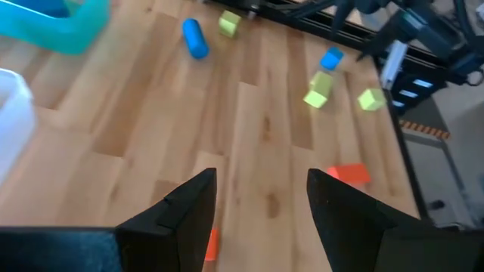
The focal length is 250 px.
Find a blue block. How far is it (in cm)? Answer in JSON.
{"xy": [197, 45], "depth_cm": 39.5}
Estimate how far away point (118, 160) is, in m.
0.293
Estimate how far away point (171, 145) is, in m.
0.323
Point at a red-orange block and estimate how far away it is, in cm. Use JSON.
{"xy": [352, 174], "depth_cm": 37.3}
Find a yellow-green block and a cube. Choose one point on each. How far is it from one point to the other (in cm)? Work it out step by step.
Yellow-green block: pixel (316, 97), depth ≈ 42.8 cm
Cube: pixel (372, 100), depth ≈ 46.4 cm
Difference across the image ≈ 11.8 cm
Depth difference = 46.4 - 42.8 = 3.6 cm
Total distance = sqrt(difference across the image^2 + depth difference^2) = sqrt(11.8^2 + 3.6^2) = 12.3 cm
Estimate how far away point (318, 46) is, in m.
0.542
